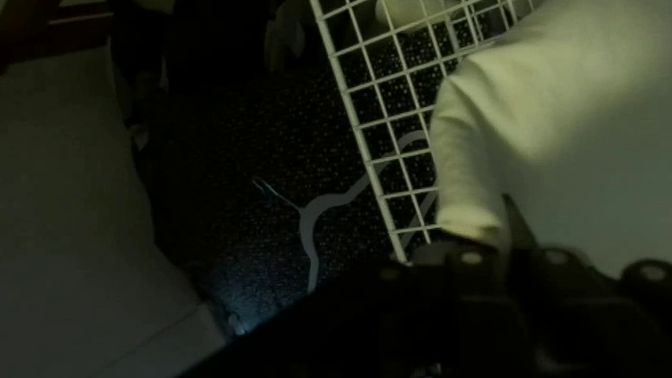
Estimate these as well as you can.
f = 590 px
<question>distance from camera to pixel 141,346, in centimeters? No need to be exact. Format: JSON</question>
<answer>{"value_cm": 132}</answer>
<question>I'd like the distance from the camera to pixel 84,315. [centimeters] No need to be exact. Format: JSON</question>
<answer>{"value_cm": 126}</answer>
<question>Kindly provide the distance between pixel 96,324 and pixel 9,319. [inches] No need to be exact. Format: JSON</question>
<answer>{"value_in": 6}</answer>
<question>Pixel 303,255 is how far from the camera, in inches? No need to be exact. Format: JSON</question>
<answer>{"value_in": 33}</answer>
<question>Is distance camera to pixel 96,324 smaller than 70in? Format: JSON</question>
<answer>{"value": true}</answer>
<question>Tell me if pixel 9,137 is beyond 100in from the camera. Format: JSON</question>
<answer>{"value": false}</answer>
